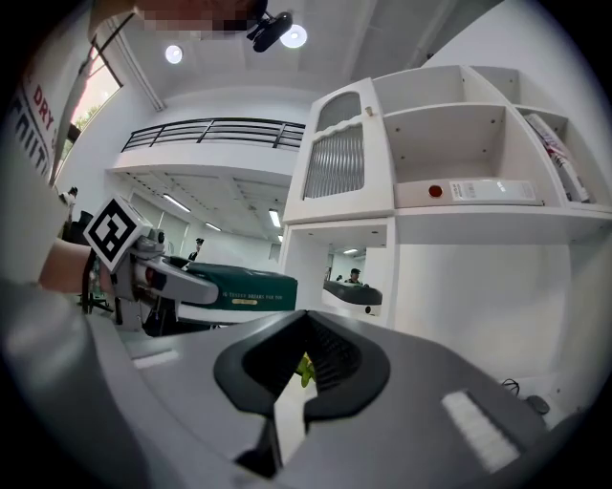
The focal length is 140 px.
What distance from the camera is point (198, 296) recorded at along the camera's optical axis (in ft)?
0.426

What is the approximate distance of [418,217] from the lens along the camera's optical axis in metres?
0.234

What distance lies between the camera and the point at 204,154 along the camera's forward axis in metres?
1.893

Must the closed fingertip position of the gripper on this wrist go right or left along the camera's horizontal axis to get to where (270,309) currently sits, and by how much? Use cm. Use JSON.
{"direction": "left", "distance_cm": 4.3}

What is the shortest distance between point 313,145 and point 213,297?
1.695ft

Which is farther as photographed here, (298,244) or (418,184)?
(298,244)

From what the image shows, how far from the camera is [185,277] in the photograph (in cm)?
12.5

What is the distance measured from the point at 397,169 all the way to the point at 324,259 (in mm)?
473

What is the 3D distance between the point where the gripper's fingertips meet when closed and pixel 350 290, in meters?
1.021

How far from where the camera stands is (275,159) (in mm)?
1931

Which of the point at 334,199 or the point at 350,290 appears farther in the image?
the point at 350,290

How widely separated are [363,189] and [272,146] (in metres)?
2.553

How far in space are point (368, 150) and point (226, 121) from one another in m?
3.354

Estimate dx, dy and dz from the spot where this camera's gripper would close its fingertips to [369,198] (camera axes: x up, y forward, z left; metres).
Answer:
(0.142, 0.169, -0.134)

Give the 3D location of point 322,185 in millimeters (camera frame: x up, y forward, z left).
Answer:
(150, 372, -41)

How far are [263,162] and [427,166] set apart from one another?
6.723 feet

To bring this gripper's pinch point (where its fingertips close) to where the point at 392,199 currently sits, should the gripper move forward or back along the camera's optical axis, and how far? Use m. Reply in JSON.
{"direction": "forward", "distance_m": 0.141}

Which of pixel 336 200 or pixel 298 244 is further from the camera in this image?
pixel 298 244

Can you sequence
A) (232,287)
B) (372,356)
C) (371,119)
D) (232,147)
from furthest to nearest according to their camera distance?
(232,147)
(371,119)
(232,287)
(372,356)

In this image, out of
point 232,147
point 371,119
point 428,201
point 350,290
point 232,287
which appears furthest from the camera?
point 232,147

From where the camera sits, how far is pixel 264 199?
3.225 m

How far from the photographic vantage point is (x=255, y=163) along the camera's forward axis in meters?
1.904

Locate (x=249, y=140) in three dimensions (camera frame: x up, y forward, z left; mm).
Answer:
(1782, 2144, 1031)

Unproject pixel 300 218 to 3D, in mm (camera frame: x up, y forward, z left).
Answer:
(62, 380, 18)

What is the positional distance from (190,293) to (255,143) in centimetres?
282.6

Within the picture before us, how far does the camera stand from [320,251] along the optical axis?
537 mm

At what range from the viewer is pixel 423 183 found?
227mm
